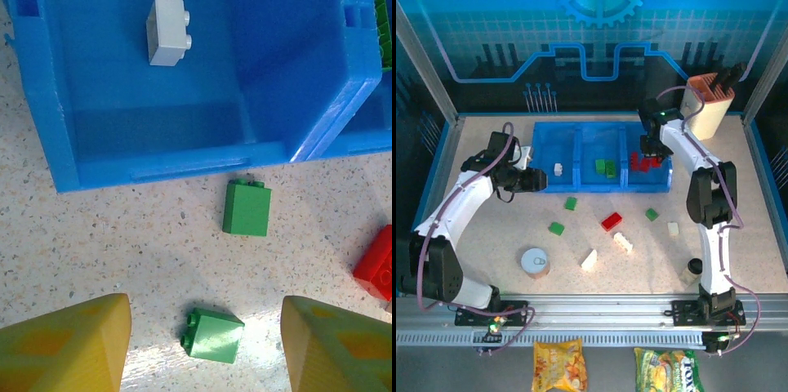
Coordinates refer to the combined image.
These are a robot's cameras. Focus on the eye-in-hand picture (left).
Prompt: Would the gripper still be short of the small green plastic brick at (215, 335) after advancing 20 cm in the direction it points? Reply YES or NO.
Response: NO

